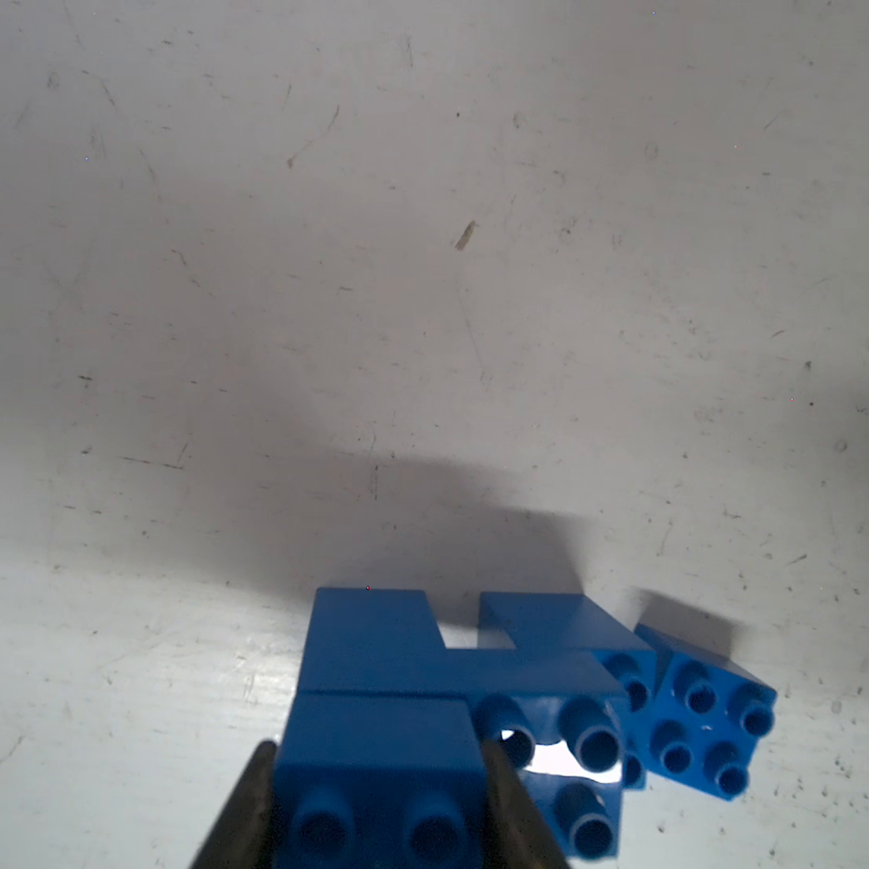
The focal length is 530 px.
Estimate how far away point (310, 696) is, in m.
0.094
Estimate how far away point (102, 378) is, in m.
0.146
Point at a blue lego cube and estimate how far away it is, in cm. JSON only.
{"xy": [379, 781], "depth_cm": 7.7}
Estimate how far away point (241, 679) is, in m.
0.155
